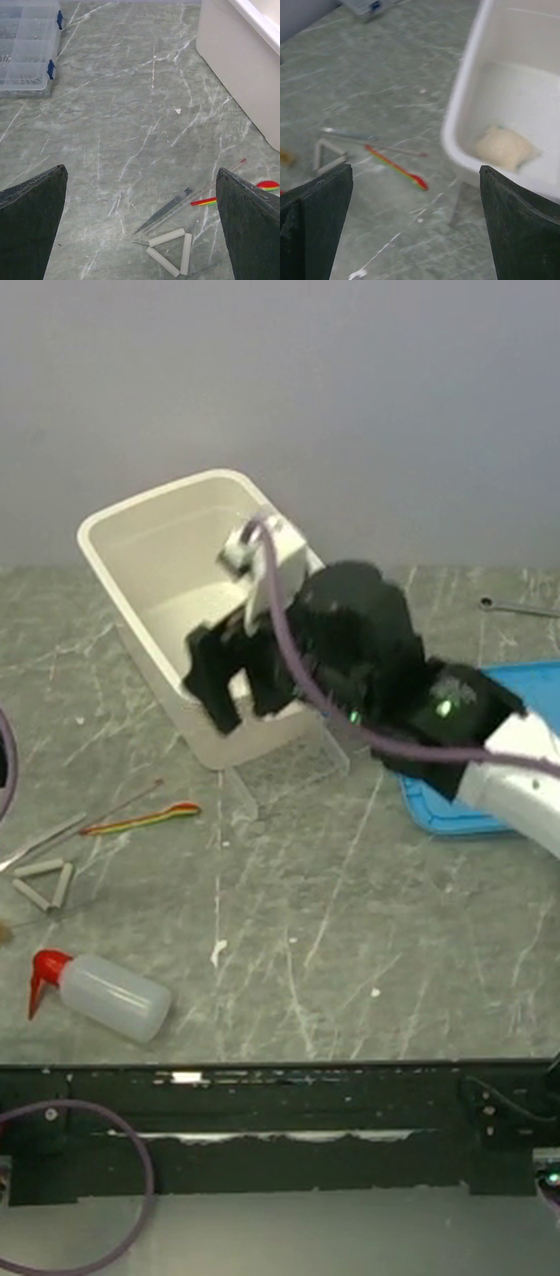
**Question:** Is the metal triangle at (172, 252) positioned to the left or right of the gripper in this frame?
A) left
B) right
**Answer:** B)

